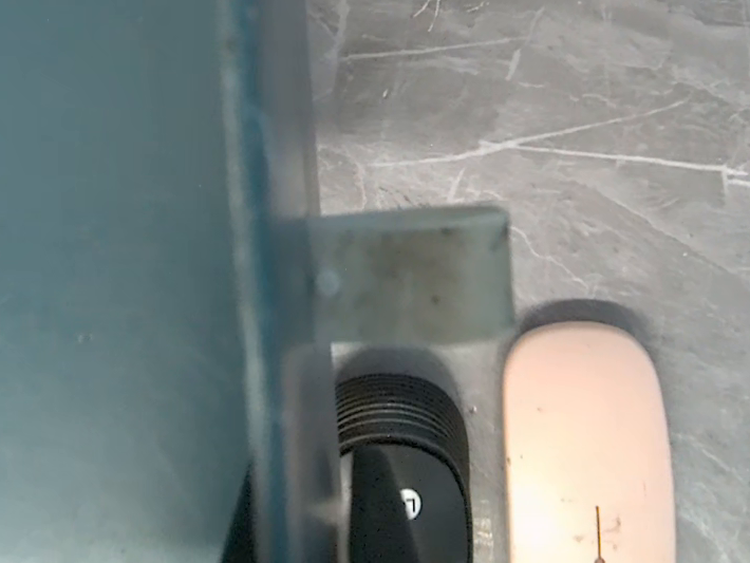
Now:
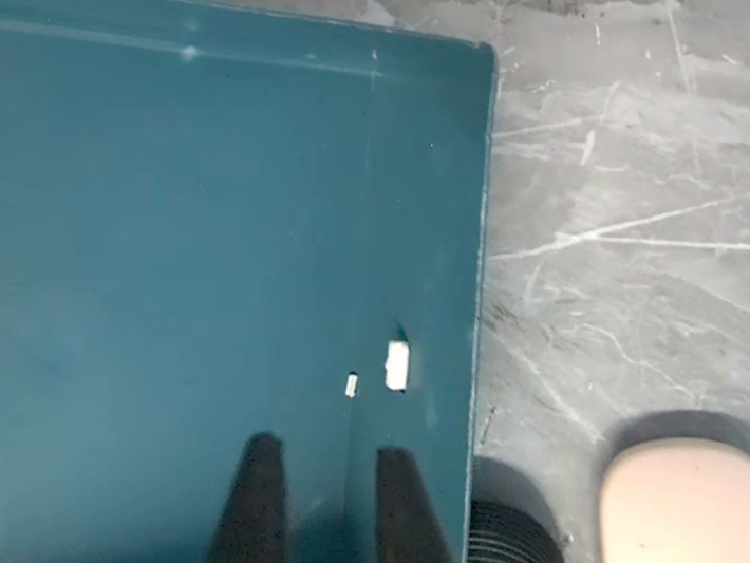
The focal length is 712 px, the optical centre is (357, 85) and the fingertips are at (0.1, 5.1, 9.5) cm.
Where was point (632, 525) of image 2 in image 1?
[530, 393]
